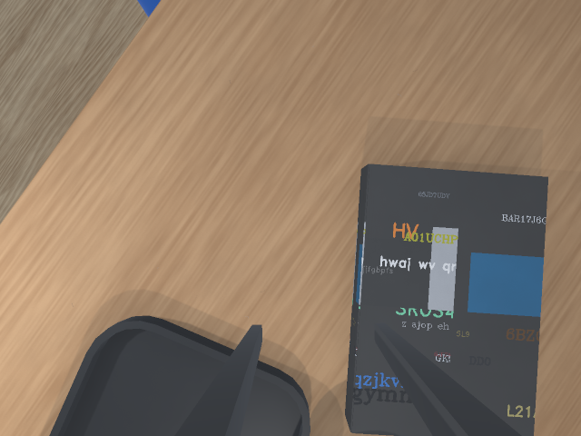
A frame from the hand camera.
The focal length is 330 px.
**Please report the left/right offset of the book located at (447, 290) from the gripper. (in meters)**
right 0.109 meters

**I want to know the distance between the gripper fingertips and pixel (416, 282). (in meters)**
0.138 meters

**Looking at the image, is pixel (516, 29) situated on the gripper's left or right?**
right

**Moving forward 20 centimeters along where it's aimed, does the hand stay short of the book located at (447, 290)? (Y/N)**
N

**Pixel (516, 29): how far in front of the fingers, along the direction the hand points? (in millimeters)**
141 millimeters

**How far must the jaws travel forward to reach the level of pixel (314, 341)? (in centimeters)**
13.1 centimeters

